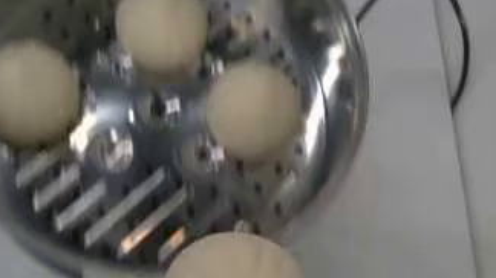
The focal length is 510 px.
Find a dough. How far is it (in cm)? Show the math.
Location: (25, 87)
Edges: (26, 40), (26, 145)
Size in the image = 145 - 40 = 105 px
True size ~ 7.6 cm
Depth = focal length * true size / size in the image = 510 * 7.6 / 105 = 36.9 cm
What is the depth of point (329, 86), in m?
0.390
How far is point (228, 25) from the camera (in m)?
0.435
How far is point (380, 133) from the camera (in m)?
0.593
